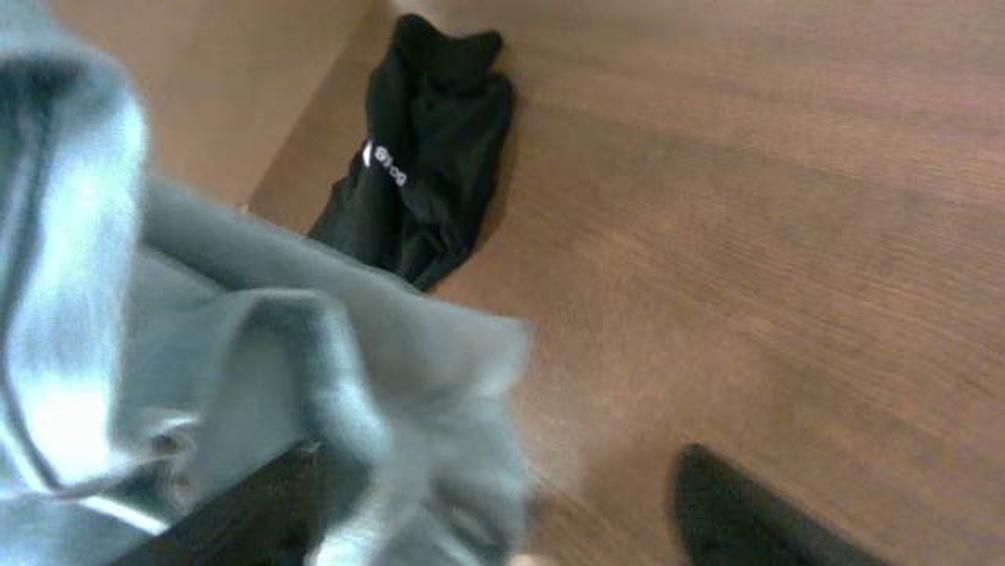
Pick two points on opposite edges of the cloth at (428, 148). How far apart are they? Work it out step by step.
Actual size: about 12.9 cm
Edge pixels: (368, 125), (495, 175)
Apparent size = sqrt((495 - 368)^2 + (175 - 125)^2) = 136 px
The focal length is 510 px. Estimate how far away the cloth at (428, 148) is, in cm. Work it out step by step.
Distance = focal length * actual size / apparent size = 510 * 12.9 / 136 = 48.4 cm
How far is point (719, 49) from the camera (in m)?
0.363
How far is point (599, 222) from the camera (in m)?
0.369
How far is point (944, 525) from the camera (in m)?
0.206
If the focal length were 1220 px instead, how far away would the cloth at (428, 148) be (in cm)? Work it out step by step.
Distance = focal length * actual size / apparent size = 1220 * 12.9 / 136 = 115.7 cm
